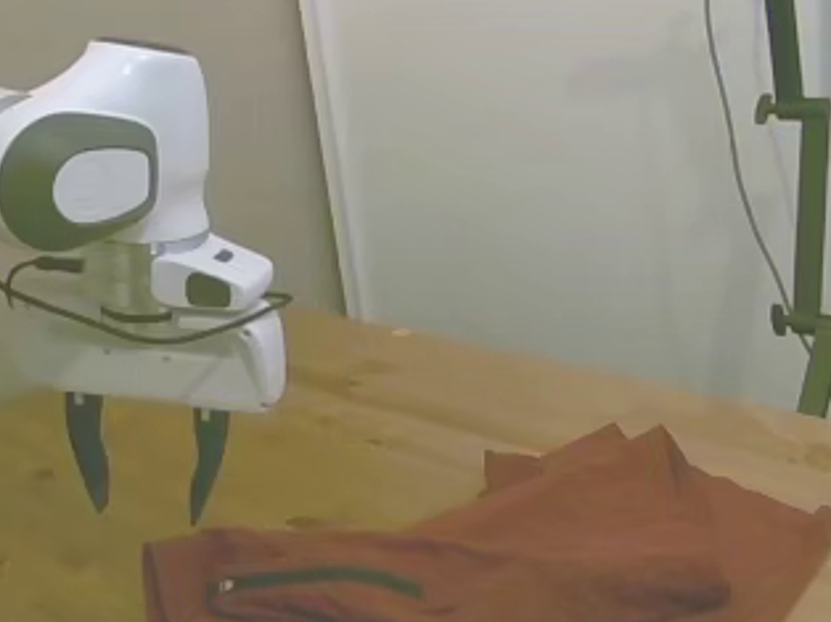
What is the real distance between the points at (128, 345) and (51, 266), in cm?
8.2
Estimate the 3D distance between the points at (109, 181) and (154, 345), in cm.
15.3
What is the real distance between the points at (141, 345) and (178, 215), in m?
0.104
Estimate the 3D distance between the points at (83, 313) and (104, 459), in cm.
11.9
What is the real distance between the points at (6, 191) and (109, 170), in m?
0.062
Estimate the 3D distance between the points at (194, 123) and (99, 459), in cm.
26.9
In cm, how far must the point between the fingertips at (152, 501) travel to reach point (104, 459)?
4.8
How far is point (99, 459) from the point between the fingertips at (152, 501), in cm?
5.2
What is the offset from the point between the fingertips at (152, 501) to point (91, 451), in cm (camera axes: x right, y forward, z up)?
-4.2, -1.3, 4.1
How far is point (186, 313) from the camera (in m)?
0.713
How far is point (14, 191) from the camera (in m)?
0.601
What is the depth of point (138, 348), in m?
0.738
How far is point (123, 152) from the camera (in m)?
0.638
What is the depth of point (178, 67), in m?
0.690
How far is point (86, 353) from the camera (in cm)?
74.6
